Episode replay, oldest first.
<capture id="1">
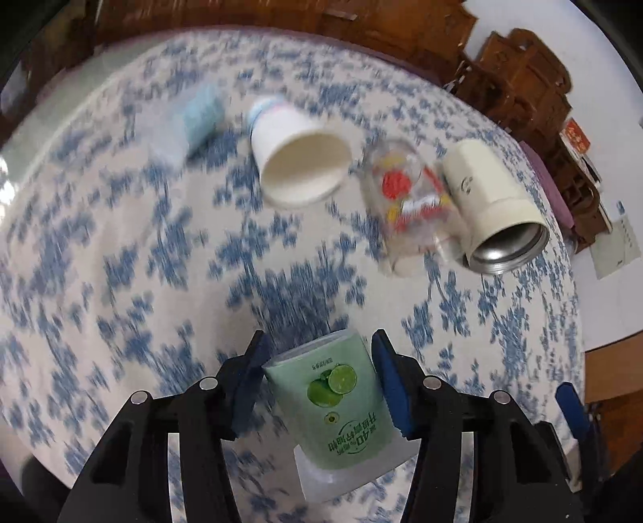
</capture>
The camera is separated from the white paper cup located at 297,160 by sixteen centimetres.
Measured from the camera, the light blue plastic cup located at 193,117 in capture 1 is fifteen centimetres away.
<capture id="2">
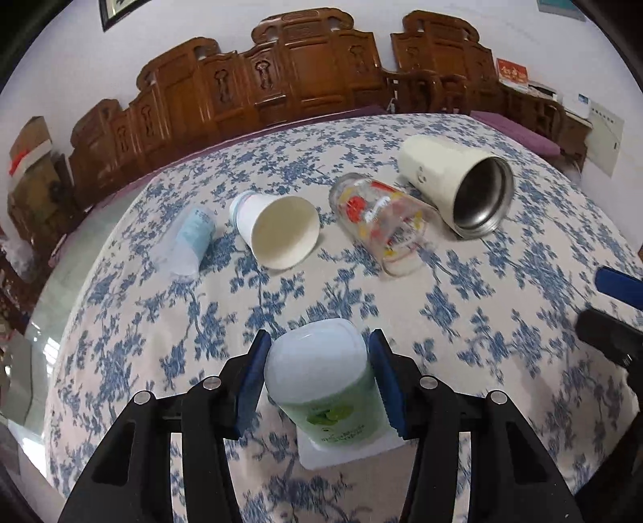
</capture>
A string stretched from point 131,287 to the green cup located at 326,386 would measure thirty-one centimetres.
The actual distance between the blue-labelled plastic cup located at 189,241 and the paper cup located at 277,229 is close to ten centimetres.
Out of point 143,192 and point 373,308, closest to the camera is point 373,308.
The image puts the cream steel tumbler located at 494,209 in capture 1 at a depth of sixteen centimetres.
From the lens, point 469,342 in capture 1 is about nineteen centimetres away.
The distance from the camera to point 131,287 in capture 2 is twenty-six centimetres.
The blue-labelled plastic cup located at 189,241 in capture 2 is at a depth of twenty-three centimetres.
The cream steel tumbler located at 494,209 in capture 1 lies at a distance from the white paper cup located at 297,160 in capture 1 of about sixteen centimetres.
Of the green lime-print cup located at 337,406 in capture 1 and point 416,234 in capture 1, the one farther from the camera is point 416,234 in capture 1.
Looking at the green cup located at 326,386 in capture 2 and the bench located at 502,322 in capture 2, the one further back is the bench.
